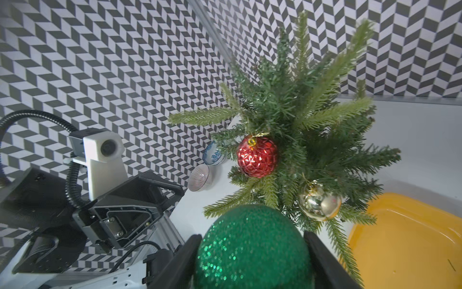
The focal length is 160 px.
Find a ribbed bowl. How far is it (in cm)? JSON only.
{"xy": [202, 178], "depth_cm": 69.3}
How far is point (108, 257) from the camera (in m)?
0.607
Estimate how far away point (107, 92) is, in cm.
53.6
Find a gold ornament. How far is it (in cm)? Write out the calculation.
Location: (320, 202)
Endpoints: (310, 217), (325, 191)
Span in the image = √((325 − 310)² + (217 − 191)²) = 30 px
Physical span ≈ 4.0 cm
Depth = focal length × physical span ÷ span in the image = 160 × 4.0 ÷ 30 = 21.3 cm
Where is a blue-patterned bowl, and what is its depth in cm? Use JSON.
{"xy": [212, 156], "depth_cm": 74.2}
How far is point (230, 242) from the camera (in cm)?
6.6
